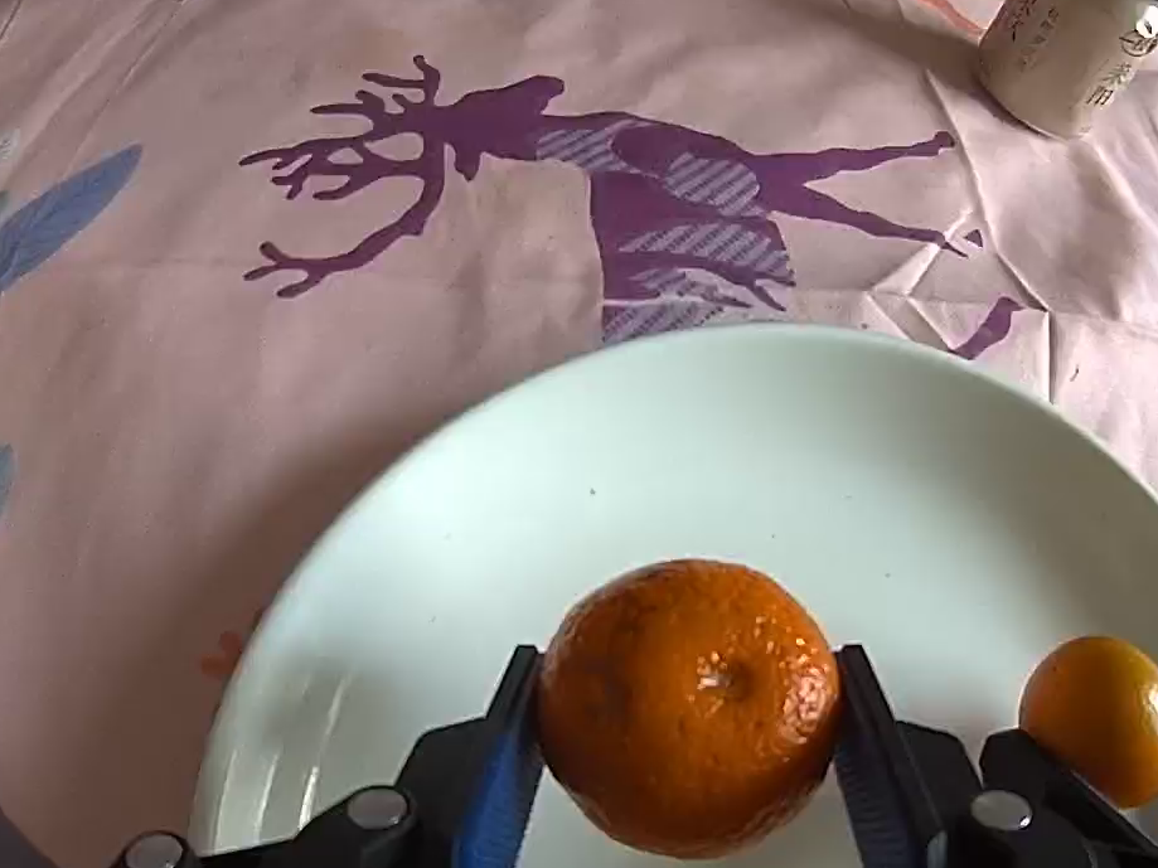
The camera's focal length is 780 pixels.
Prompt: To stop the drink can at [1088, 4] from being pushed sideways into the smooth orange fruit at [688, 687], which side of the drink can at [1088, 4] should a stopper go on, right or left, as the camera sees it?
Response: Left

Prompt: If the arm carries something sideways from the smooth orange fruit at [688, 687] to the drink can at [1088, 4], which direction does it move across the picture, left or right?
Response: Right

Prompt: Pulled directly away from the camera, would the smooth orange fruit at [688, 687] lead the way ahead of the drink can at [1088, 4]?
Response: No

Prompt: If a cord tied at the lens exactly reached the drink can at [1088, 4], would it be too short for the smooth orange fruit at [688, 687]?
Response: No

